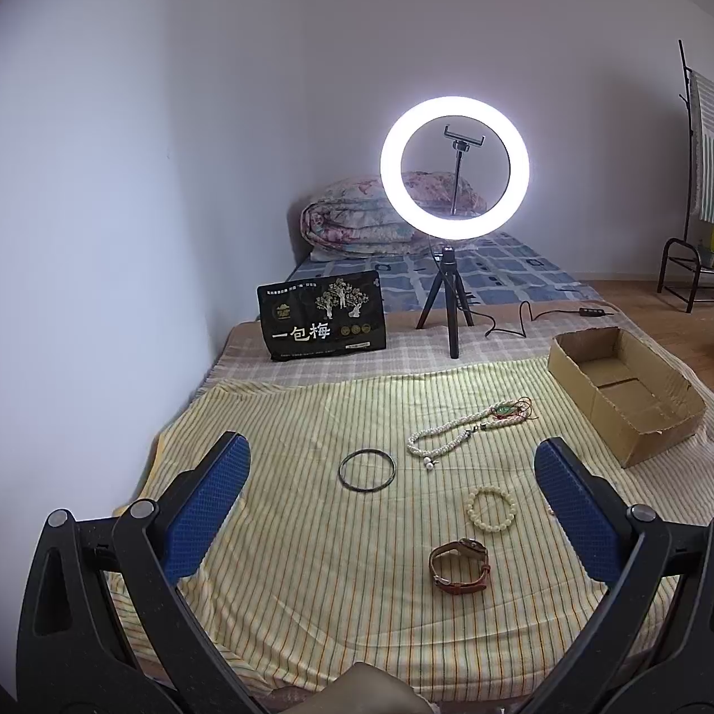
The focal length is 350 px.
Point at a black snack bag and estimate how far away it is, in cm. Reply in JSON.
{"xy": [324, 316], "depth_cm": 64.6}
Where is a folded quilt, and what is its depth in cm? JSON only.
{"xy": [360, 221], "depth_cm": 129.7}
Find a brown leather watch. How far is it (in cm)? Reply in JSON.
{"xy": [459, 566], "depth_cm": 28.6}
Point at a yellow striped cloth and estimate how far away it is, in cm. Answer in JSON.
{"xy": [287, 574], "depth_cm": 28.0}
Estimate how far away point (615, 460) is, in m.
0.369
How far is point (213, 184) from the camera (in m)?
0.648
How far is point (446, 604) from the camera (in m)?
0.248
